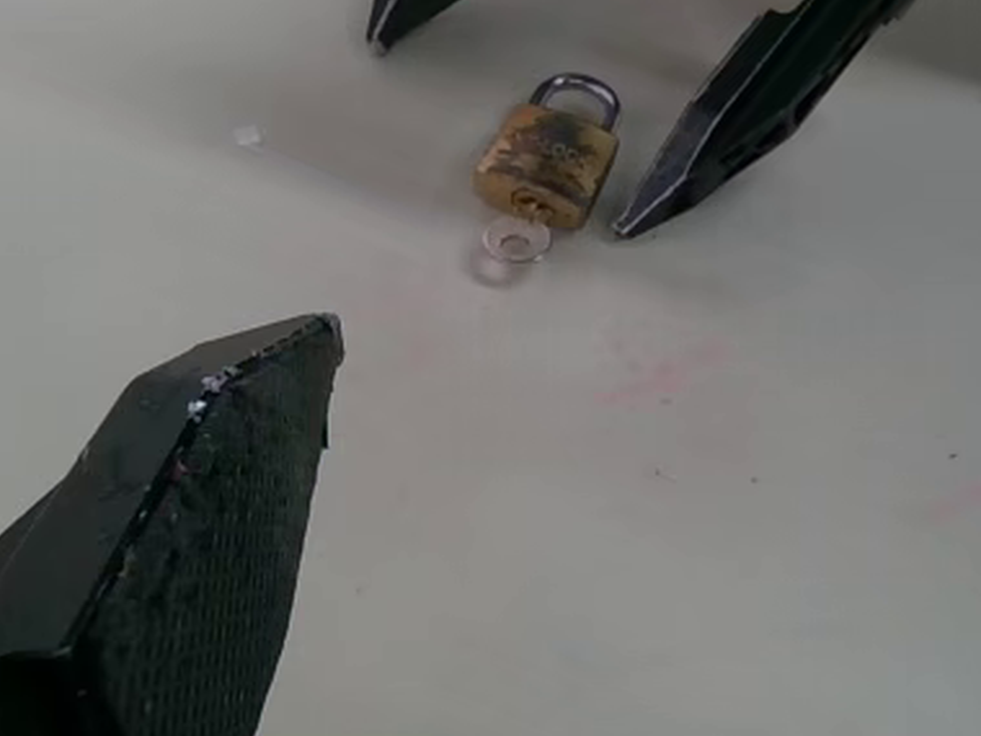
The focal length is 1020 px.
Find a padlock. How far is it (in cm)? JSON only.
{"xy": [548, 156], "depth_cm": 19.9}
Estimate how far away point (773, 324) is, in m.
0.185
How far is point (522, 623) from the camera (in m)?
0.138
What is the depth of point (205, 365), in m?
0.078
